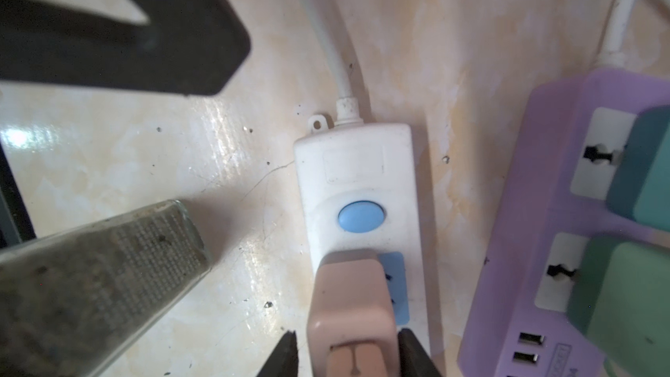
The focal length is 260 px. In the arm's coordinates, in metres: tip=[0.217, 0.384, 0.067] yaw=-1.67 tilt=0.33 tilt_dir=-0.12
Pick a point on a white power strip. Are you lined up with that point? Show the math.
White power strip: at (355, 163)
Where the gripper would land: (342, 344)
Error right in the image ≈ 0.006 m
Error up in the image ≈ 0.060 m
Image right, in the arm's axes = (cos(yaw), sin(yaw)) = (cos(-1.67), sin(-1.67)) = (-0.099, -0.995)
Image up, in the arm's axes = (-sin(yaw), cos(yaw)) = (0.995, -0.099)
Move = error right × image right + error up × image up = 0.006 × (-0.099, -0.995) + 0.060 × (0.995, -0.099) = (0.059, -0.012) m
Goal = tip + move = (0.217, 0.384) + (0.059, -0.012) = (0.276, 0.372) m
Distance to move = √(0.059² + (-0.012)²) = 0.060 m
Lined up (within 0.02 m)? 0.060 ≥ 0.02, so no
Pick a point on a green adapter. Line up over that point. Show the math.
Green adapter: at (650, 304)
Where the gripper would land: (342, 344)
Error right in the image ≈ 0.102 m
Error up in the image ≈ 0.017 m
Image right, in the arm's axes = (cos(yaw), sin(yaw)) = (cos(-1.67), sin(-1.67)) = (-0.099, -0.995)
Image up, in the arm's axes = (-sin(yaw), cos(yaw)) = (0.995, -0.099)
Move = error right × image right + error up × image up = 0.102 × (-0.099, -0.995) + 0.017 × (0.995, -0.099) = (0.007, -0.103) m
Goal = tip + move = (0.217, 0.384) + (0.007, -0.103) = (0.224, 0.281) m
Distance to move = √(0.007² + (-0.103)²) = 0.103 m
Already lined up (within 0.02 m)? 0.103 ≥ 0.02, so no
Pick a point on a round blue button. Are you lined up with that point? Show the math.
Round blue button: at (362, 216)
Where the gripper would land: (342, 344)
Error right in the image ≈ 0.009 m
Error up in the image ≈ 0.039 m
Image right, in the arm's axes = (cos(yaw), sin(yaw)) = (cos(-1.67), sin(-1.67)) = (-0.099, -0.995)
Image up, in the arm's axes = (-sin(yaw), cos(yaw)) = (0.995, -0.099)
Move = error right × image right + error up × image up = 0.009 × (-0.099, -0.995) + 0.039 × (0.995, -0.099) = (0.038, -0.013) m
Goal = tip + move = (0.217, 0.384) + (0.038, -0.013) = (0.255, 0.371) m
Distance to move = √(0.038² + (-0.013)²) = 0.040 m
Lined up (within 0.02 m)? 0.040 ≥ 0.02, so no
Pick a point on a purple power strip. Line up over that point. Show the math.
Purple power strip: at (541, 211)
Where the gripper would land: (342, 344)
Error right in the image ≈ 0.087 m
Error up in the image ≈ 0.041 m
Image right, in the arm's axes = (cos(yaw), sin(yaw)) = (cos(-1.67), sin(-1.67)) = (-0.099, -0.995)
Image up, in the arm's axes = (-sin(yaw), cos(yaw)) = (0.995, -0.099)
Move = error right × image right + error up × image up = 0.087 × (-0.099, -0.995) + 0.041 × (0.995, -0.099) = (0.032, -0.091) m
Goal = tip + move = (0.217, 0.384) + (0.032, -0.091) = (0.249, 0.293) m
Distance to move = √(0.032² + (-0.091)²) = 0.096 m
Already lined up (within 0.02 m)? 0.096 ≥ 0.02, so no
